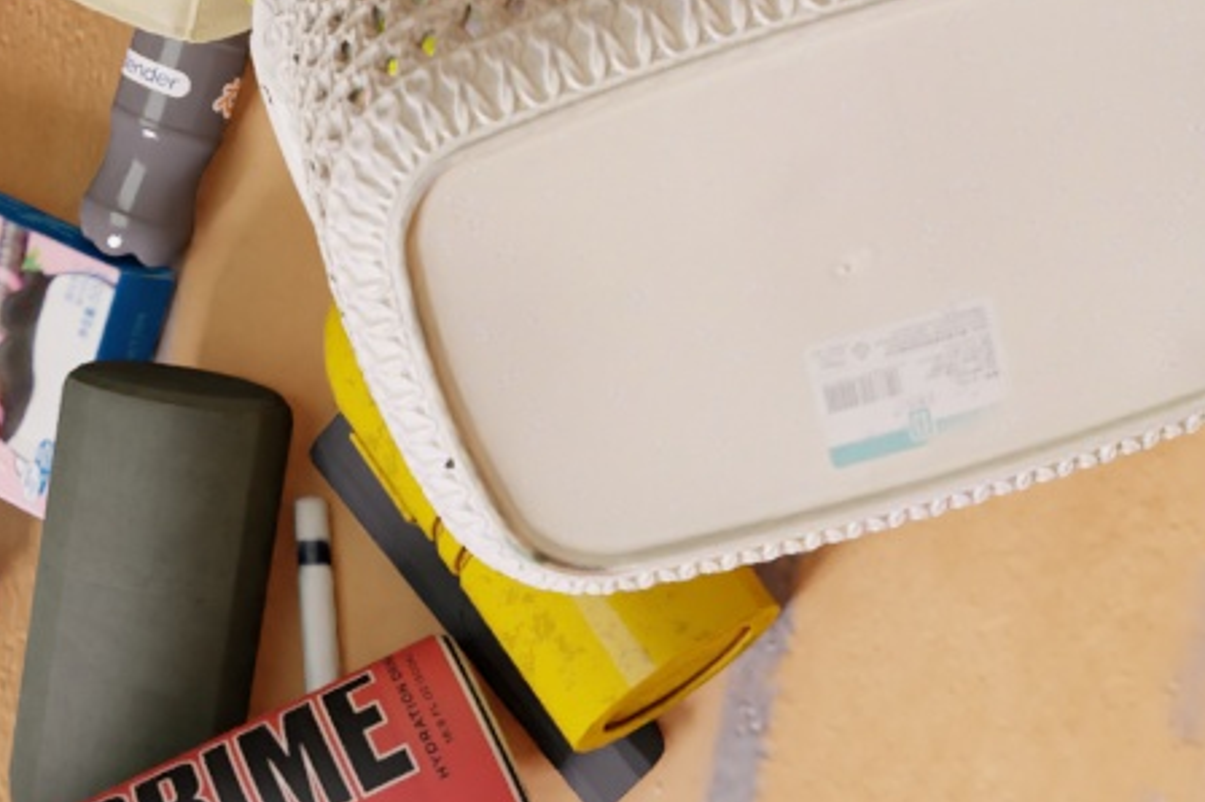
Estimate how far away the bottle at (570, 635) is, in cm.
70.1
